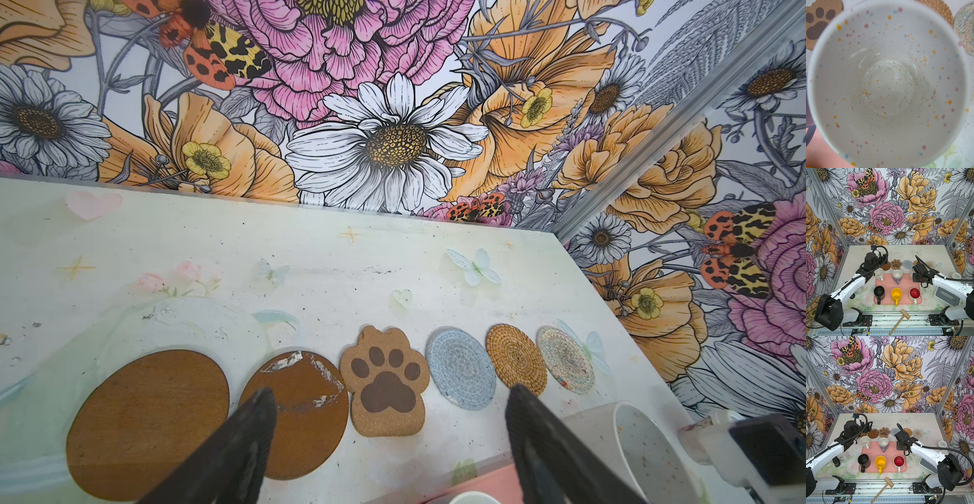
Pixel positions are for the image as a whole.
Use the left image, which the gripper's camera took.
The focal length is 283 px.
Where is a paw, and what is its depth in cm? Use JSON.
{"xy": [385, 383], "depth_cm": 34.4}
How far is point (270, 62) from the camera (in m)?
0.35
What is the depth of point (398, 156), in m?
0.49
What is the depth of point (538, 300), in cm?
56.6
